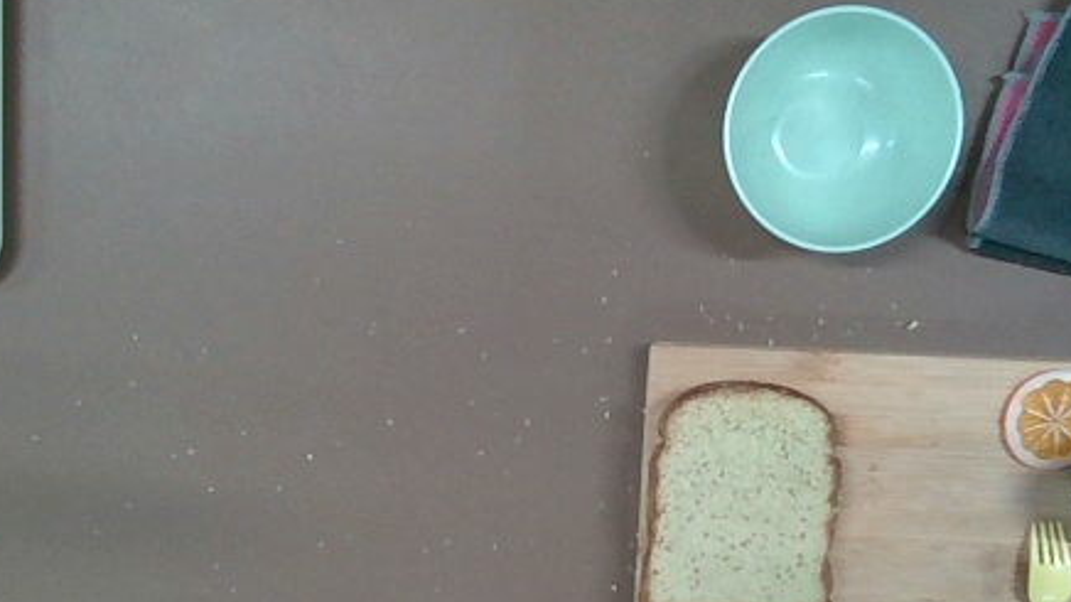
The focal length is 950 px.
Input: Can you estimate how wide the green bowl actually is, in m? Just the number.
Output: 0.117
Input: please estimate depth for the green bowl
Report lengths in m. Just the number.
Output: 0.508
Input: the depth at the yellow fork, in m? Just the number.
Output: 0.553
